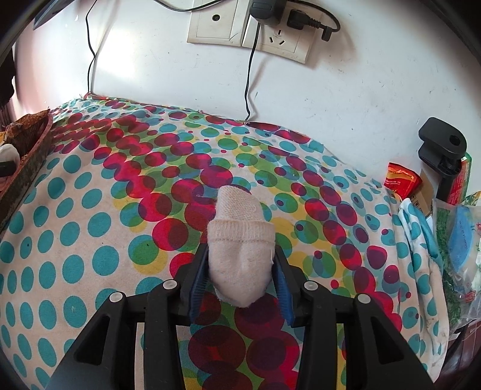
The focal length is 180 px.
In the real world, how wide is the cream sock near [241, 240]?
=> 3.7 cm.
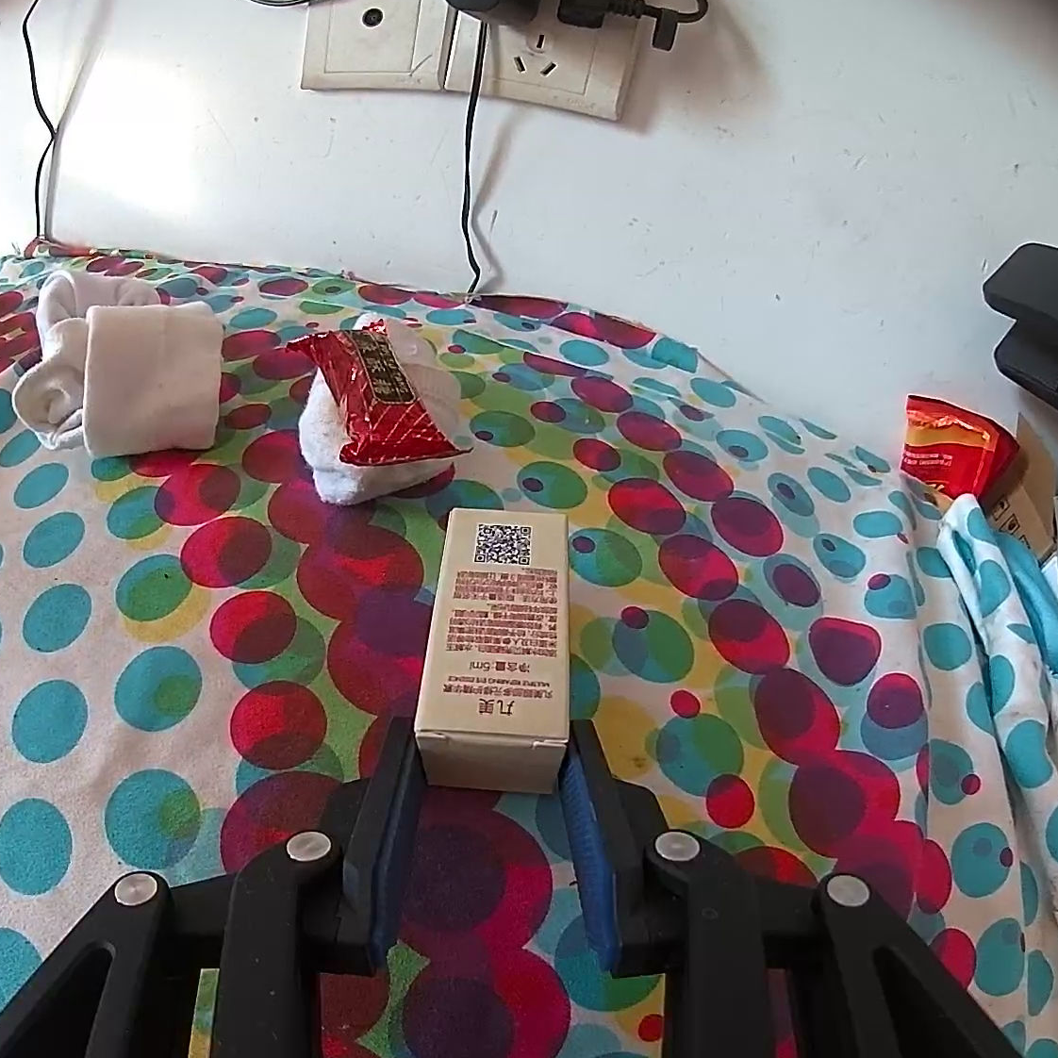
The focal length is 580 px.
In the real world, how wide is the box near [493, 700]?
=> 2.8 cm.
